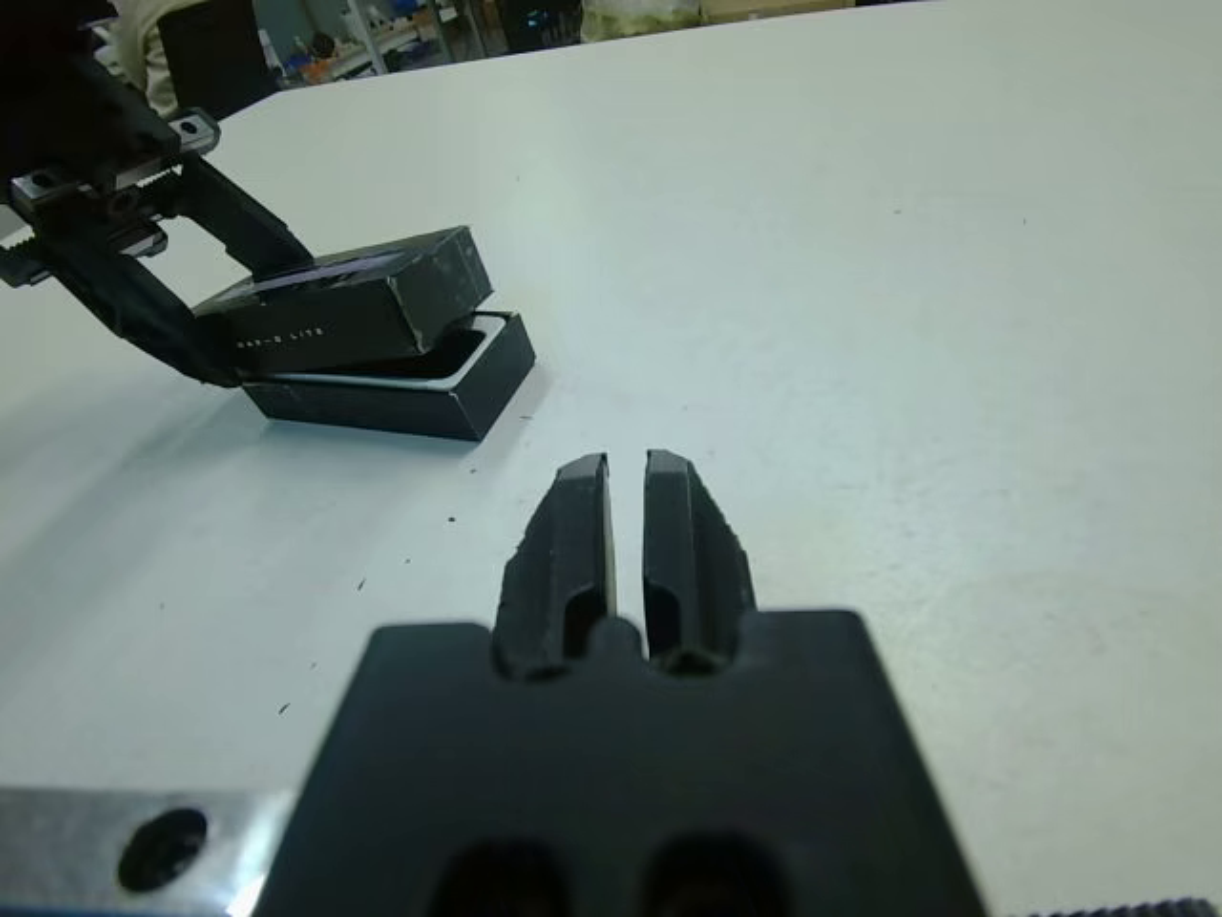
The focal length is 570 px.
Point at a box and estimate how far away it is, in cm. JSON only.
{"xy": [371, 304], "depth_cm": 18.3}
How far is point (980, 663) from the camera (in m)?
0.121
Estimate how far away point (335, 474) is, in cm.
20.3
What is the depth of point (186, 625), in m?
0.168
